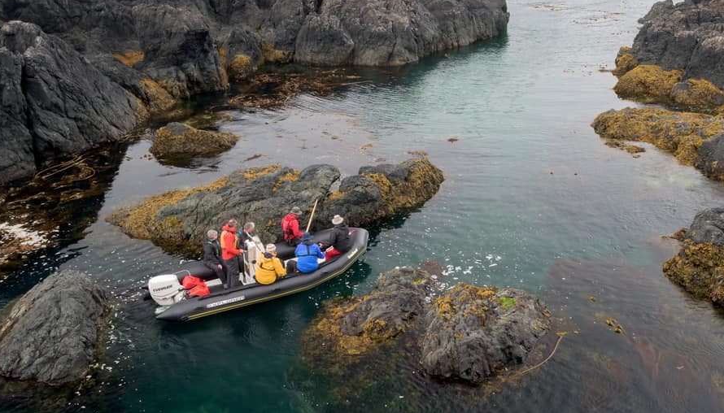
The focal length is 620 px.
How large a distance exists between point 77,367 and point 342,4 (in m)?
42.3

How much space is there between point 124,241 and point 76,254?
1.60 meters

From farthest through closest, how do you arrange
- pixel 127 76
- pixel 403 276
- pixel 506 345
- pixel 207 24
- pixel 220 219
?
pixel 207 24 → pixel 127 76 → pixel 220 219 → pixel 403 276 → pixel 506 345

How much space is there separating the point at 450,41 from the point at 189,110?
25607 millimetres

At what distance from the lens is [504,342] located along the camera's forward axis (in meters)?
15.8

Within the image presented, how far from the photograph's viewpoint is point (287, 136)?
33801 millimetres

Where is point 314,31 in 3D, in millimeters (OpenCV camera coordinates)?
(-3653, -14124, 49913)

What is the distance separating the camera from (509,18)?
6444 cm

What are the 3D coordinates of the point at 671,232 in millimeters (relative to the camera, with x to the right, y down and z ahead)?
(11192, 969, 21065)

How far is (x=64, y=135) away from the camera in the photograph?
104 feet

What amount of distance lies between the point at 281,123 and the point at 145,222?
1344cm

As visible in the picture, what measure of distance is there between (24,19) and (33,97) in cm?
1457

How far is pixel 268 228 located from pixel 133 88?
2040cm

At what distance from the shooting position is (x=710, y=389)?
45.8ft

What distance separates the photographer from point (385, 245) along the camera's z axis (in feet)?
74.4

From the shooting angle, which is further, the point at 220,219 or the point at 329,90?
the point at 329,90

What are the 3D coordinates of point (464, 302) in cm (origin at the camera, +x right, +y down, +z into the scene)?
(294, 268, 1726)

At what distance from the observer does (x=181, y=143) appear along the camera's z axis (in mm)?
31765

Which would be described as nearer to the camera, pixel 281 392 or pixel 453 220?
pixel 281 392

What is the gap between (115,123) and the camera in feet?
113

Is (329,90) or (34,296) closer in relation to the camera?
(34,296)

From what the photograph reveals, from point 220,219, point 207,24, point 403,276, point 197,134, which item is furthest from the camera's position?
point 207,24

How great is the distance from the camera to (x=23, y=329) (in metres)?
17.5
